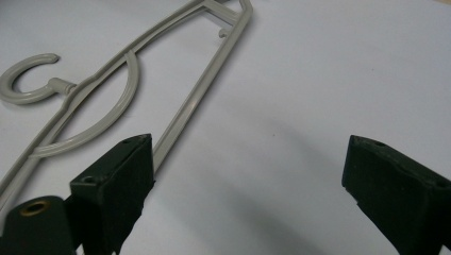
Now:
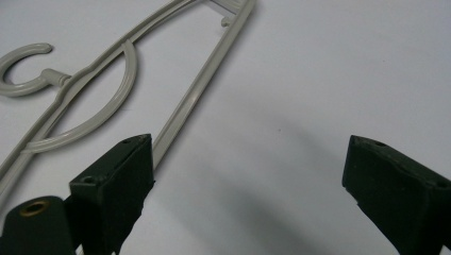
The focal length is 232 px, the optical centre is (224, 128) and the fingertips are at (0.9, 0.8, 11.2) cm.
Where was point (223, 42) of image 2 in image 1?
[221, 51]
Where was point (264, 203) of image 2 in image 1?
[262, 204]
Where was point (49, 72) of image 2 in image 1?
[56, 81]
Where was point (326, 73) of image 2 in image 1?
[321, 80]
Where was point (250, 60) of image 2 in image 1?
[247, 68]
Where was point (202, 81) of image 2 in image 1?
[201, 88]
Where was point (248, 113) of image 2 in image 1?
[246, 118]
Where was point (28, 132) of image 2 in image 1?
[35, 137]
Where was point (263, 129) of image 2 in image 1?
[261, 133]
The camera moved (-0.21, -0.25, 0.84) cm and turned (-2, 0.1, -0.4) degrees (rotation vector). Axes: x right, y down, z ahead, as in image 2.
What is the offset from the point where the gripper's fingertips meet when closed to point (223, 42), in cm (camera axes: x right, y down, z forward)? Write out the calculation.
In image 1: (221, 51)
Lens distortion: small
Without the rotation = (221, 51) rotated by (2, -0.1, 0.4) degrees = (221, 42)
Disparity in x = 221 - 223 = -2 px, too small to triangulate
Estimated depth ≈ 20.1 cm
Right of the camera = (x - centre x) · depth / focal length = (223 - 224) · 20.1 / 232 = -0.1 cm
Down from the camera = (y - centre y) · depth / focal length = (42 - 128) · 20.1 / 232 = -7.5 cm
Offset = (right, down, depth) - fingertips = (-0.1, -7.5, 20.1) - (0.9, 0.8, 11.2) = (-1.0, -8.3, 8.9) cm
Would closing now pinch that exact spot? no
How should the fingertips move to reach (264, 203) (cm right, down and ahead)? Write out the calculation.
In image 1: (262, 204)
Lens distortion: small
Without the rotation = (262, 204) rotated by (2, -0.1, 0.4) degrees = (261, 195)
Disparity in y = 195 - 203 = -8 px, too small to triangulate
Estimated depth ≈ 14.5 cm
Right of the camera = (x - centre x) · depth / focal length = (264 - 224) · 14.5 / 232 = 2.5 cm
Down from the camera = (y - centre y) · depth / focal length = (203 - 128) · 14.5 / 232 = 4.7 cm
Offset = (right, down, depth) - fingertips = (2.5, 4.7, 14.5) - (0.9, 0.8, 11.2) = (1.6, 3.9, 3.3) cm
Would closing now pinch that exact spot? no
